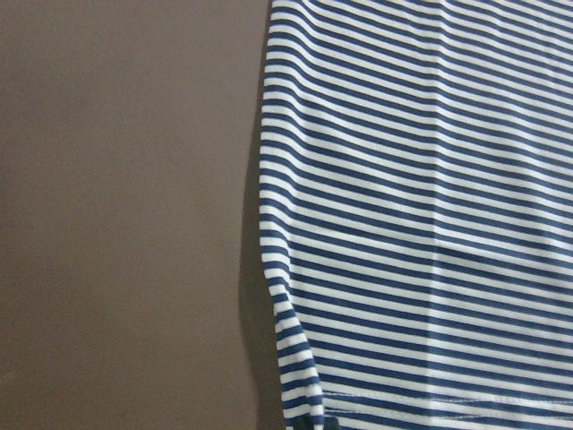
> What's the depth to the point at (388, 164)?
about 7.8 in
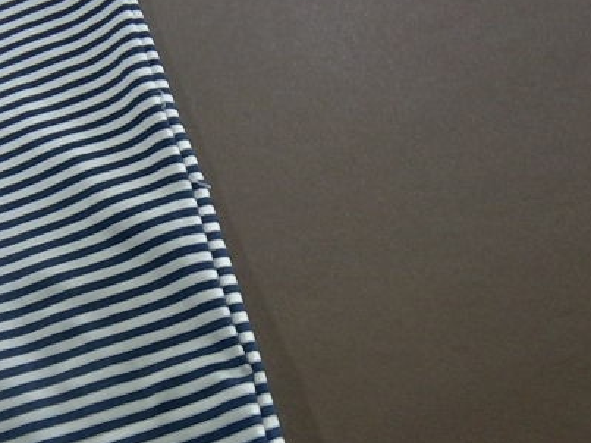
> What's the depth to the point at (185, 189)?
about 8.6 in
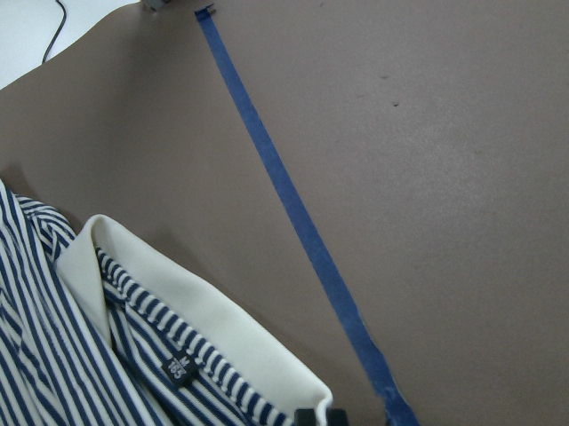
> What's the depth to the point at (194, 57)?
about 11.6 in
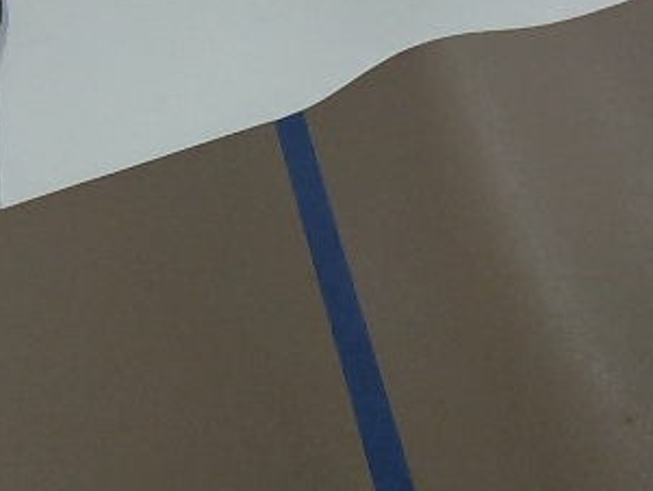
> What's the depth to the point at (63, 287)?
about 12.6 in
